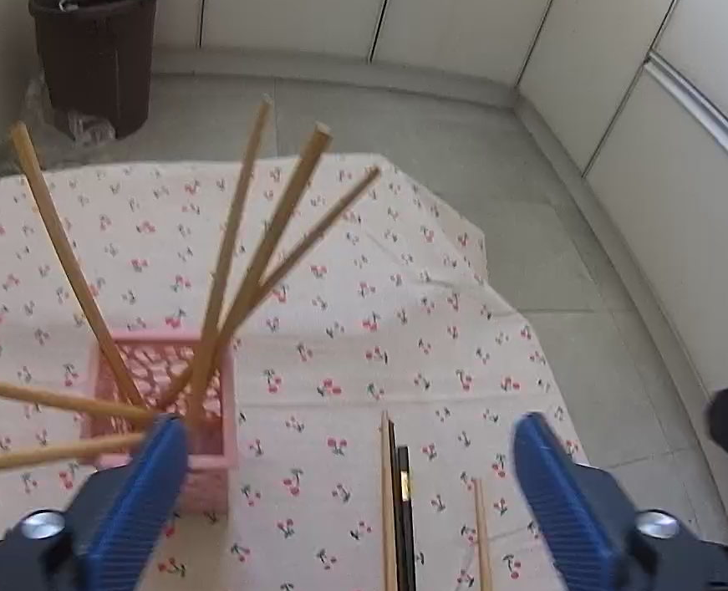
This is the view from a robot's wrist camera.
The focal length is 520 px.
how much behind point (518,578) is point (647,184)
536 mm
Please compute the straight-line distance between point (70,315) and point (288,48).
956 mm
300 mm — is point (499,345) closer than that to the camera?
no
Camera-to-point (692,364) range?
737 mm
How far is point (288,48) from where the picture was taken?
1101 mm
